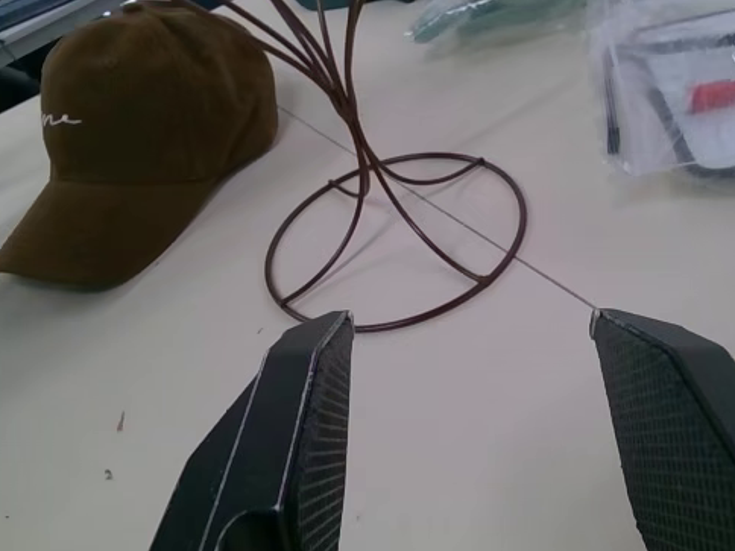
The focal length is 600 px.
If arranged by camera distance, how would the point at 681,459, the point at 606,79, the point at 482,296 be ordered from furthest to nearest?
the point at 606,79 → the point at 482,296 → the point at 681,459

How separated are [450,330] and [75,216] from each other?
29.0 cm

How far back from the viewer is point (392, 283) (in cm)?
34.0

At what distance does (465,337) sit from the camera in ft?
0.967

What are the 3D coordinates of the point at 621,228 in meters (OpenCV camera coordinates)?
(0.140, -0.026, 0.323)

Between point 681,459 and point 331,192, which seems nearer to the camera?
point 681,459

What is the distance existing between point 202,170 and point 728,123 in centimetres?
35.6

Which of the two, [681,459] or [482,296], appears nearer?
[681,459]

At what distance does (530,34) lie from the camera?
1.664 feet

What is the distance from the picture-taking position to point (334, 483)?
7.6cm

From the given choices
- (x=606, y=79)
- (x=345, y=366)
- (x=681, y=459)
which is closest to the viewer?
(x=681, y=459)

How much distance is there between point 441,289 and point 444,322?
2.6 centimetres

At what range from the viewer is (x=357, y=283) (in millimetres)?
349

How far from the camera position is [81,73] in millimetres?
425

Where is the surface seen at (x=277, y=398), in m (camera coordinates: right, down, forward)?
(-0.011, 0.015, 0.071)

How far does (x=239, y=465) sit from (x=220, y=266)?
351 millimetres

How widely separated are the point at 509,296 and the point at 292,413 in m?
0.253

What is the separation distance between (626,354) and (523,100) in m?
0.391

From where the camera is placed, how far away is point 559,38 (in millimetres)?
490

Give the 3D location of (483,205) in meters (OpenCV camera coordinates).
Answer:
(0.072, -0.043, 0.369)

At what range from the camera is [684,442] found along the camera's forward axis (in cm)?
6.8

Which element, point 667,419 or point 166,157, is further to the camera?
point 166,157

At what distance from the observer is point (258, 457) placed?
0.209ft
